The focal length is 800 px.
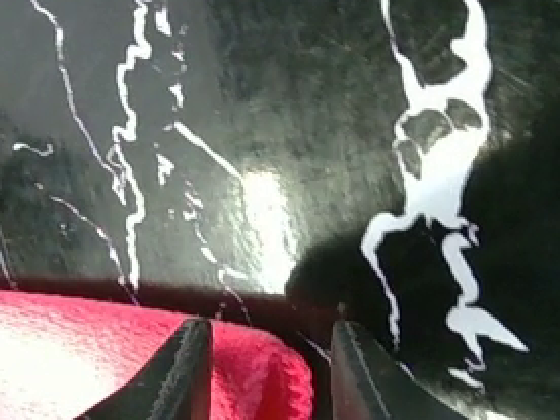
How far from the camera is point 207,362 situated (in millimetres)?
137

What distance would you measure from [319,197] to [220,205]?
24 millimetres

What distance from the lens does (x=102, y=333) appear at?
17.7cm

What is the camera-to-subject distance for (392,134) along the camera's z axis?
5.30 inches

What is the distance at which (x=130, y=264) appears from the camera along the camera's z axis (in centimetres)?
18.0

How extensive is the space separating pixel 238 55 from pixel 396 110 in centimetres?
3.3

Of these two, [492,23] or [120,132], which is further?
[120,132]

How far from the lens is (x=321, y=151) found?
0.143 m

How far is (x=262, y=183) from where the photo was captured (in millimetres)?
153

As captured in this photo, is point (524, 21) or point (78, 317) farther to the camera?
point (78, 317)

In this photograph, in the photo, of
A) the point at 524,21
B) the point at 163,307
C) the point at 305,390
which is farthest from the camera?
the point at 163,307

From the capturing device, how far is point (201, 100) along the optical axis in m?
0.155

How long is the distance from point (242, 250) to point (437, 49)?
0.058 metres

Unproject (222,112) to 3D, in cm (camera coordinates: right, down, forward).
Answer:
(-1.1, -1.9, 15.3)

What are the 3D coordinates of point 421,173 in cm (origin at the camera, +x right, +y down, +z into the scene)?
(2.4, -0.6, 13.4)

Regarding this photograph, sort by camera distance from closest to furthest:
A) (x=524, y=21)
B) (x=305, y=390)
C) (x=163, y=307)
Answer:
(x=524, y=21) < (x=305, y=390) < (x=163, y=307)

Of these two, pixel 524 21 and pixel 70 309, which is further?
pixel 70 309

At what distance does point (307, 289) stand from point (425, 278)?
0.083 feet

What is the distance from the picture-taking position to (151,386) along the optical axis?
108mm

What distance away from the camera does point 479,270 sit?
13.3cm

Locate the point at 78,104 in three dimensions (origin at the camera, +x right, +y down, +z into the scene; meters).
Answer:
(-0.044, -0.023, 0.174)

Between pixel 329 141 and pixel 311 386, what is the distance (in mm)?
49

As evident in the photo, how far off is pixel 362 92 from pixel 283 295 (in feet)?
0.148
